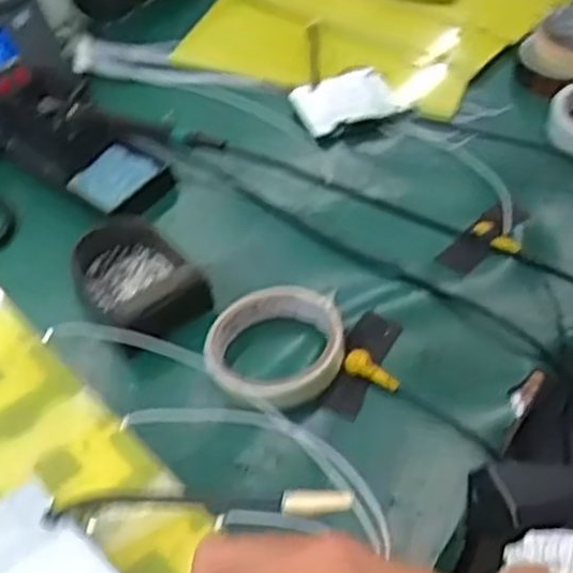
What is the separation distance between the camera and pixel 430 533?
0.47 m

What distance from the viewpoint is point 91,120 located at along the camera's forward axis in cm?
65.0

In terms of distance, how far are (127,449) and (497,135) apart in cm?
45.1

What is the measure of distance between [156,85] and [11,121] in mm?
147

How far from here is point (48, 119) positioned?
0.64m

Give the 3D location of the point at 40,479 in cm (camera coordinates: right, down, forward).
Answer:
(-10.7, 8.4, 34.8)

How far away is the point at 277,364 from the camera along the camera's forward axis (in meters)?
0.58

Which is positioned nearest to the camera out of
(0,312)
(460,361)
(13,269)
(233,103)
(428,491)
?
(0,312)

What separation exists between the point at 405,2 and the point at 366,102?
0.607ft

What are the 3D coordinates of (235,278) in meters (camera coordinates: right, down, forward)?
(-0.038, -0.006, 0.610)

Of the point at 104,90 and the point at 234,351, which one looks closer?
the point at 234,351

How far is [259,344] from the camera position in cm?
57.7

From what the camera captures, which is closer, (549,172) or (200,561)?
(200,561)

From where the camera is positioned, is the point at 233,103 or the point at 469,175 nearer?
the point at 469,175

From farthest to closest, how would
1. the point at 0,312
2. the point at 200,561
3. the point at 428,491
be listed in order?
the point at 428,491 > the point at 0,312 > the point at 200,561

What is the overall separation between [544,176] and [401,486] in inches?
12.08

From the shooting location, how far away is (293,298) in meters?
0.57

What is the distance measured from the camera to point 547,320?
564mm

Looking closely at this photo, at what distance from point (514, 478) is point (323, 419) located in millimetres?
199

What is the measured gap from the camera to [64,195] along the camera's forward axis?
0.67 metres

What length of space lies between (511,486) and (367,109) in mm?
446

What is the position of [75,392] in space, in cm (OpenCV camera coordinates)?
(-9.8, 4.9, 37.6)

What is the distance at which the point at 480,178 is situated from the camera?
669 mm
